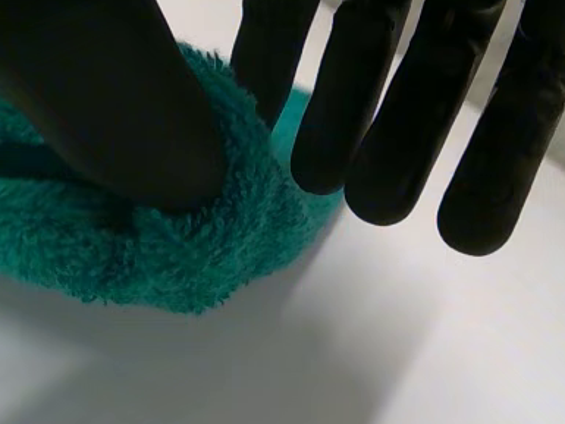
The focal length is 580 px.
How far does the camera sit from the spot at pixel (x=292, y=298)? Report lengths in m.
0.290 m

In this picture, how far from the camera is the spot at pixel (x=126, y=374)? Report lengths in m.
0.228 m

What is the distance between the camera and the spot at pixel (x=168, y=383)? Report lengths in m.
0.232 m

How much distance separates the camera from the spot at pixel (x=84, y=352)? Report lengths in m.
0.227 m

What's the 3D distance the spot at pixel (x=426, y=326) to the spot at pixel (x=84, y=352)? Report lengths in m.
0.182 m

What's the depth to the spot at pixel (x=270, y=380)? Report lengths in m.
0.253 m

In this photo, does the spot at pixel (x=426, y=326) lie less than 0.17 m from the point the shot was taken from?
no

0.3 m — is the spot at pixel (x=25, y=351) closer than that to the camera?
yes

